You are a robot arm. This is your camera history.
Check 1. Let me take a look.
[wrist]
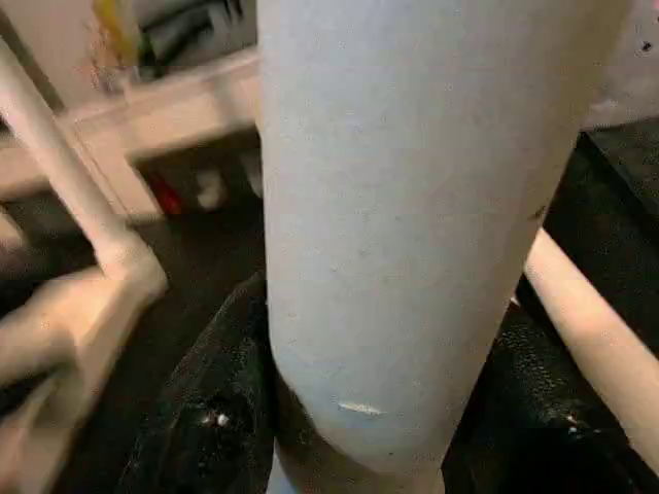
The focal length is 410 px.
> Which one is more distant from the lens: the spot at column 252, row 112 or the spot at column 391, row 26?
The spot at column 252, row 112.
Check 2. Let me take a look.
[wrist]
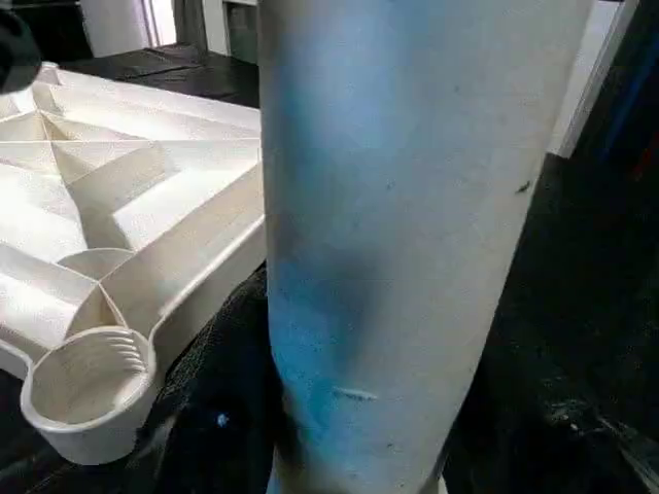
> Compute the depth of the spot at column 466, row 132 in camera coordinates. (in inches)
About 1.9 inches.
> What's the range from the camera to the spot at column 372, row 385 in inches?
About 2.6 inches.
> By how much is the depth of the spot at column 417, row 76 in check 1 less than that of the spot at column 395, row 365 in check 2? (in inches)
0.9 inches.
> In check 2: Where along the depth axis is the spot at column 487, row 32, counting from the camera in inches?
About 1.7 inches.
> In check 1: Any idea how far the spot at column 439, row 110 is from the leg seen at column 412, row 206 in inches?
About 0.5 inches.
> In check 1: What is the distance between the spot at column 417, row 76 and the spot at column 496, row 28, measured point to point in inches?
About 0.3 inches.
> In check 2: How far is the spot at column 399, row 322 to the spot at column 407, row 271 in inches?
About 0.4 inches.
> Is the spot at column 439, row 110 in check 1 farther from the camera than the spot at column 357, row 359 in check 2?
No.
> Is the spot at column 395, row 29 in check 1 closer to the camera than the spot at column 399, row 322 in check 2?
Yes.
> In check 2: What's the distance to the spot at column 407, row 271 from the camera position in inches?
About 2.2 inches.
